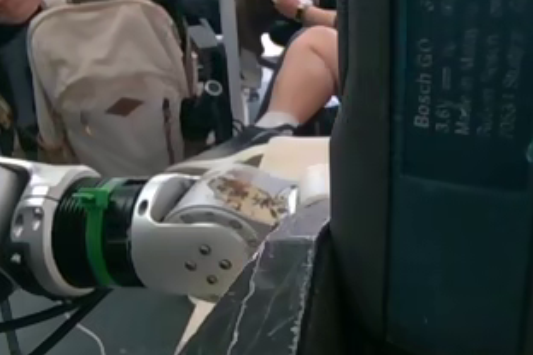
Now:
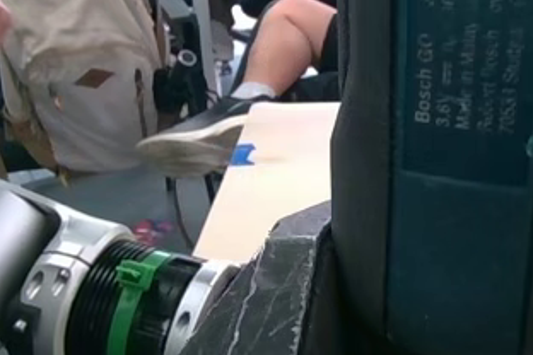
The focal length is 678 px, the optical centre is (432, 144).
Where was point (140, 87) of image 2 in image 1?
[168, 116]
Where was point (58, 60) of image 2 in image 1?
[91, 89]
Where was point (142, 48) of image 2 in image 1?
[171, 78]
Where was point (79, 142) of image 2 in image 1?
[108, 168]
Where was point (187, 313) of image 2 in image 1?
hidden
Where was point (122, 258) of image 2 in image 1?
moved
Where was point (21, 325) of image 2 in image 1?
moved
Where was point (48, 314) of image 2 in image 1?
moved
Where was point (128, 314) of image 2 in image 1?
moved
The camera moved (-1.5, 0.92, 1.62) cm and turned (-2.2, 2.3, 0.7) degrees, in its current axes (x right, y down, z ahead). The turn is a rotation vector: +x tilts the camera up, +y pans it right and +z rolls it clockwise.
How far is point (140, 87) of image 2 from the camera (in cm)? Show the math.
Match in image 1: (168, 116)
Lens distortion: small
With the camera's turn undone = (168, 116) rotated by (2.2, -2.3, -0.7) degrees = (135, 93)
Disparity in y = 93 - 87 = 6 px, too small to triangulate
Depth ≈ 126.6 cm
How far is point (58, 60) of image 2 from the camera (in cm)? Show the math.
Match in image 1: (91, 89)
Lens distortion: small
With the camera's turn undone = (91, 89) rotated by (2.2, -2.3, -0.7) degrees = (54, 66)
Disparity in y = 66 - 60 = 6 px, too small to triangulate
Depth ≈ 116.6 cm
